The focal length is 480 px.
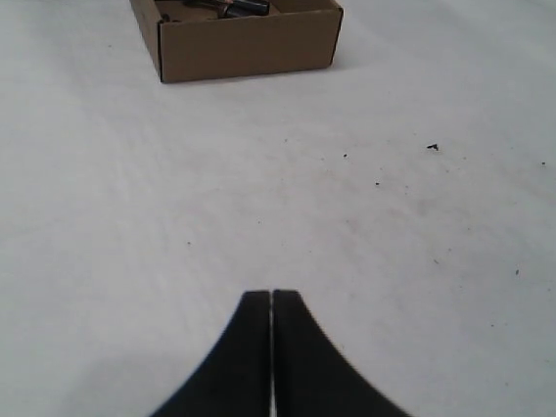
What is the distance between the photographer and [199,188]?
0.29m

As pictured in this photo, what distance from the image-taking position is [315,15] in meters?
0.38

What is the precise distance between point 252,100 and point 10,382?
24.9 cm

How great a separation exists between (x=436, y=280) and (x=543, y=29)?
1.375 ft

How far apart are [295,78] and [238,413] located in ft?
1.19

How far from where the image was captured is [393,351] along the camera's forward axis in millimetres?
231

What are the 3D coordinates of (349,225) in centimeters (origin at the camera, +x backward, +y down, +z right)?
(-28.7, 1.0, 4.2)

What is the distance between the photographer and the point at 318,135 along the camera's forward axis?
0.35 metres

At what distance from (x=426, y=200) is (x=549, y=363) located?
4.48 inches

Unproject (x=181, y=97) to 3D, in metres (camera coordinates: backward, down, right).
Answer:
(-0.362, -0.084, -0.073)

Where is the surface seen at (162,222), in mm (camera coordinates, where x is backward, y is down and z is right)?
(-271, 8, -65)

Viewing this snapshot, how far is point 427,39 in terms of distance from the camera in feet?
1.60

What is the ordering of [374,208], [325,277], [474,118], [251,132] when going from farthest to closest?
[474,118]
[251,132]
[374,208]
[325,277]

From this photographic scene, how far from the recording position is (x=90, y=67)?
1.235 ft

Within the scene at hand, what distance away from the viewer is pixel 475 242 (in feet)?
0.95

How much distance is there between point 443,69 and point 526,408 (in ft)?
1.03

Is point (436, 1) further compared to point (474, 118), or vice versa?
point (436, 1)

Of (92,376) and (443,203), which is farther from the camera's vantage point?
(443,203)

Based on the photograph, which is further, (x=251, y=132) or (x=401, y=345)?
(x=251, y=132)

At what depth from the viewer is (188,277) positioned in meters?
0.25

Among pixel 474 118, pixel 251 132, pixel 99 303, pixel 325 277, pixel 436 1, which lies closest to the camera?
pixel 99 303

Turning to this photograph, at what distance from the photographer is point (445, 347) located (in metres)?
0.24

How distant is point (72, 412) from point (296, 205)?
16.0 centimetres
